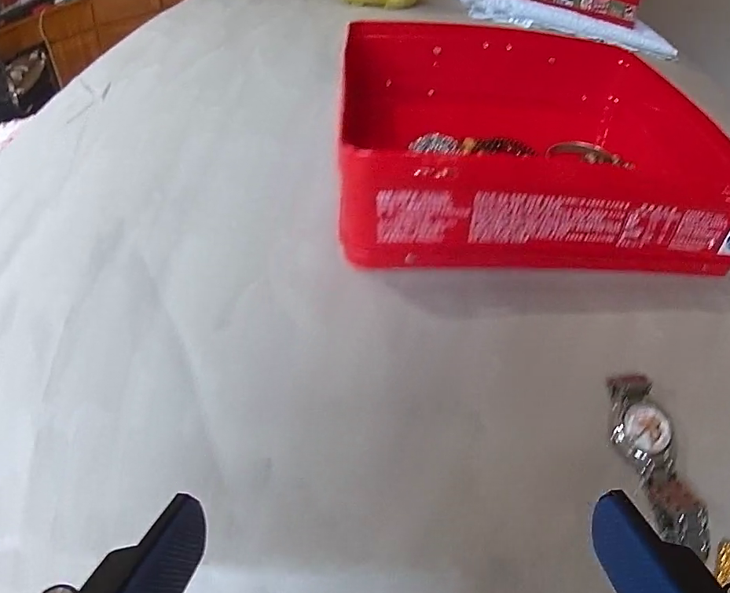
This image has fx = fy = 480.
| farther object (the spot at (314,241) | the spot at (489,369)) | spot at (314,241) |
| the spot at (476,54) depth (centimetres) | 36.7 |
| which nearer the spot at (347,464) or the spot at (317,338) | spot at (347,464) |
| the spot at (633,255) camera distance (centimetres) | 23.4 |
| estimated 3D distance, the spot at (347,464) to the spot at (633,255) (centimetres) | 18.7 |
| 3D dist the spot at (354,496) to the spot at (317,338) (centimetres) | 7.5 |
